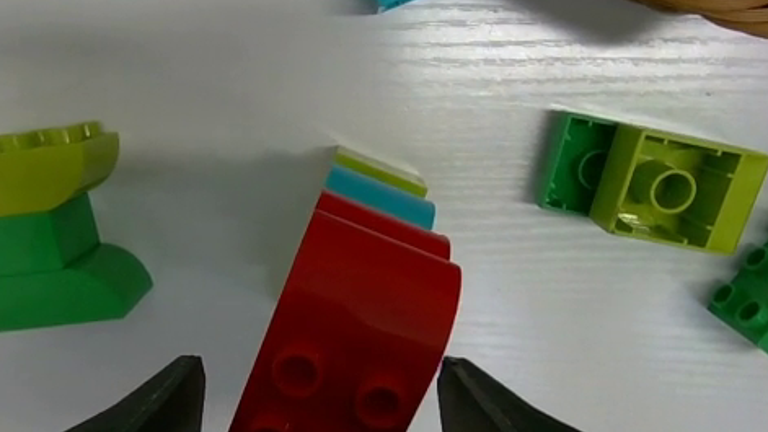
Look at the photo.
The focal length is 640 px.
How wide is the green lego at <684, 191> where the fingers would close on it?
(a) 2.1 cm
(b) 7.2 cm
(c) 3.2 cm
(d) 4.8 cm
(c)
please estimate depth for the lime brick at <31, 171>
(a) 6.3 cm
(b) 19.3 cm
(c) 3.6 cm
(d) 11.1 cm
(b)
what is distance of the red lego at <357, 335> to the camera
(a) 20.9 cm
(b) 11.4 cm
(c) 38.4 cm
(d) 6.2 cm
(b)
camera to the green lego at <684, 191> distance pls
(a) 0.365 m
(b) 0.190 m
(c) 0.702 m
(b)
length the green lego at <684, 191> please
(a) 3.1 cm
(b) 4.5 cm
(b)
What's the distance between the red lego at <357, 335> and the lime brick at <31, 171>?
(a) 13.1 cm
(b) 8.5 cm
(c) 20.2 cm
(a)
